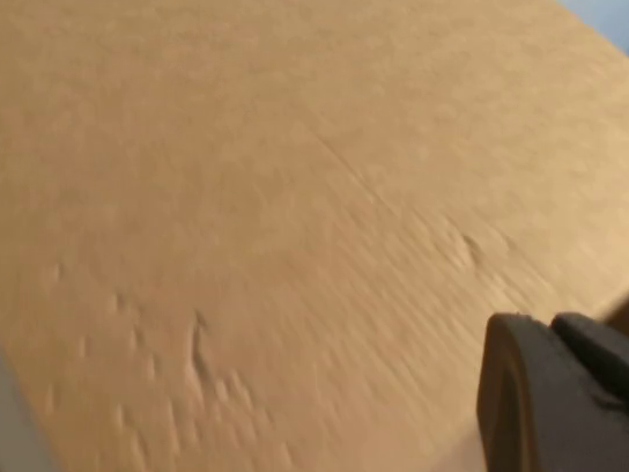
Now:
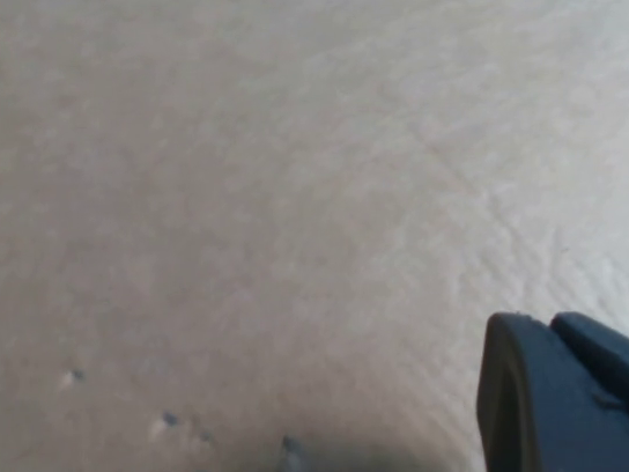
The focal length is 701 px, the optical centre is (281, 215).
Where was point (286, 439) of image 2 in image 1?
[197, 313]
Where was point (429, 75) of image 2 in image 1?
[329, 94]
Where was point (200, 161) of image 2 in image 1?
[155, 145]
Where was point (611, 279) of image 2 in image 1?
[444, 230]
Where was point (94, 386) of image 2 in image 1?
[73, 276]
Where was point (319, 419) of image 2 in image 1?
[221, 302]
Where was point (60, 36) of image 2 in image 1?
[63, 64]
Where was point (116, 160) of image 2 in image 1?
[96, 143]
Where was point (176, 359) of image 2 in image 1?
[128, 263]
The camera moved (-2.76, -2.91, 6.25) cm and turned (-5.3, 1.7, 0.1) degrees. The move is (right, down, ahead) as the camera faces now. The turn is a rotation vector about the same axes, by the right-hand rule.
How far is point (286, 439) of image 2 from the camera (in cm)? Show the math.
Same point in image 1: (197, 313)
Lens distortion: small
Without the rotation = (197, 313) rotated by (5.3, -1.7, -0.1) degrees = (177, 248)
Shift in y = 248 - 439 = -191 px
Pixels from centre = 248 - 215 = 33 px
Depth = (focal length · move down - pixels from centre · move ahead) / shift = (701 · (-2.91) - 33 · 6.25) / (-191) = (-2039.91 - 206.25) / (-191) = -2246.16 / (-191) = 11.8 cm
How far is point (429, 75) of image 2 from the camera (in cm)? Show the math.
Same point in image 1: (329, 94)
Lens distortion: small
Without the rotation = (329, 94) rotated by (5.3, -1.7, -0.1) degrees = (309, 26)
Shift in x = 309 - 429 = -120 px
Pixels from centre = 309 - 281 = 28 px
Depth = (focal length · move right - pixels from centre · move ahead) / shift = (701 · (-2.76) - 28 · 6.25) / (-120) = (-1934.76 - 175) / (-120) = -2109.76 / (-120) = 17.6 cm
